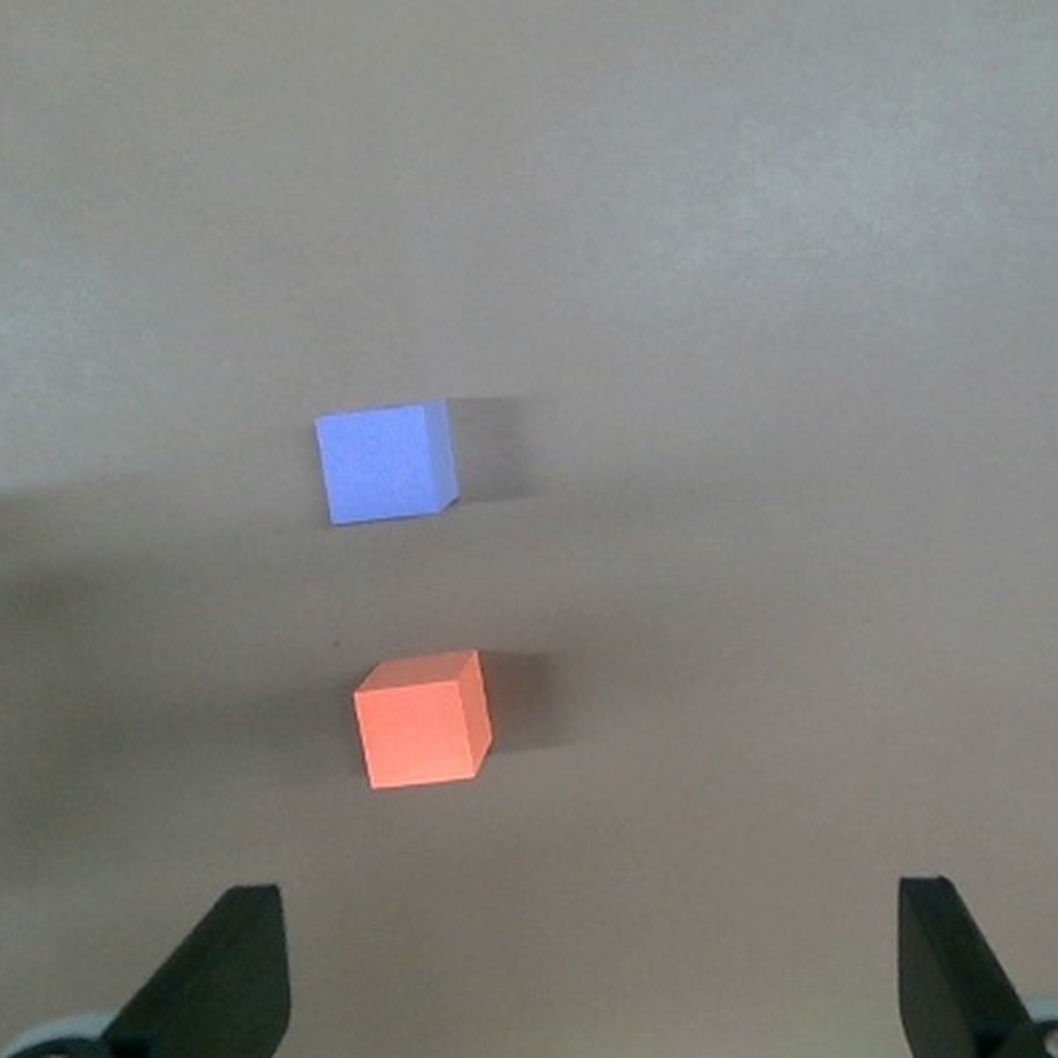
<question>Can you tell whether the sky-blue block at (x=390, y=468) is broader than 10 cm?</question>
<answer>No.</answer>
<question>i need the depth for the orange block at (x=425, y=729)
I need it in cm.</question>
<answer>The image puts the orange block at (x=425, y=729) at a depth of 59.9 cm.</answer>
